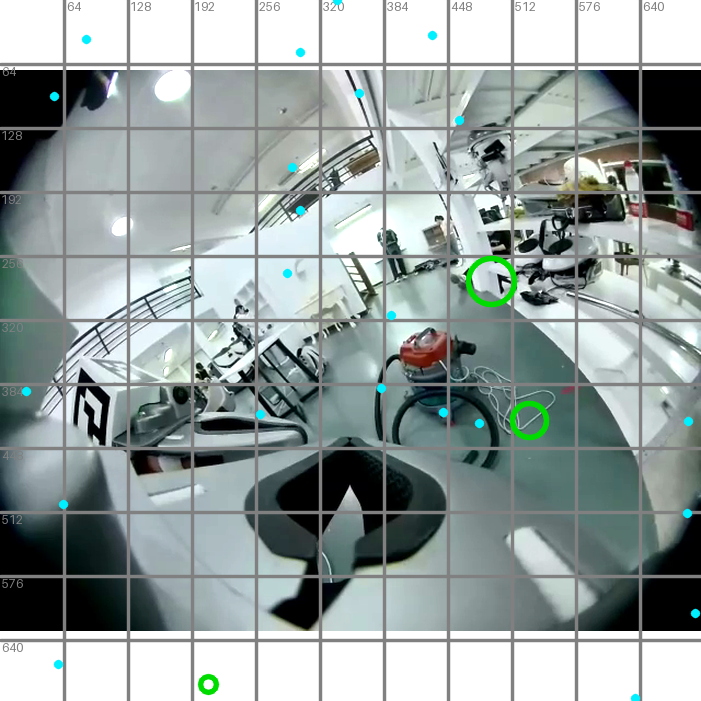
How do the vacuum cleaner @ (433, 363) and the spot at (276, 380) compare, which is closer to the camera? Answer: The vacuum cleaner @ (433, 363).
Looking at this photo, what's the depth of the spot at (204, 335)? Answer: ~3.90 metres.
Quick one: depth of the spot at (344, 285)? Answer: ~3.09 metres.
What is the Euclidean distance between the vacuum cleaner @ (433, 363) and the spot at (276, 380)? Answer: ~2.79 metres.
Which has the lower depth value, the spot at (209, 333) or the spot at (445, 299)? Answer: The spot at (445, 299).
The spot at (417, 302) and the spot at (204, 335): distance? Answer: ~5.49 metres.
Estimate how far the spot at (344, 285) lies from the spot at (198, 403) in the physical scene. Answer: ~3.60 metres.
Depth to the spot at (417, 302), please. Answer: ~2.46 metres.
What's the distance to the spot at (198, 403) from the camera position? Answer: ~2.40 metres.
